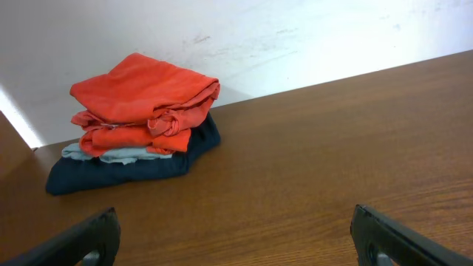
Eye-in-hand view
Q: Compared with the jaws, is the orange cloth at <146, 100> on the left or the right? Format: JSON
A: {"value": "left"}
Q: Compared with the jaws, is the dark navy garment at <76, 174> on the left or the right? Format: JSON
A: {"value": "left"}
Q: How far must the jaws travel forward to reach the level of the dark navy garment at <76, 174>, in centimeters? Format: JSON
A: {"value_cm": 26.9}
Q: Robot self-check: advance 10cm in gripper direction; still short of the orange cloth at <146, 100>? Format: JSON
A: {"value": true}
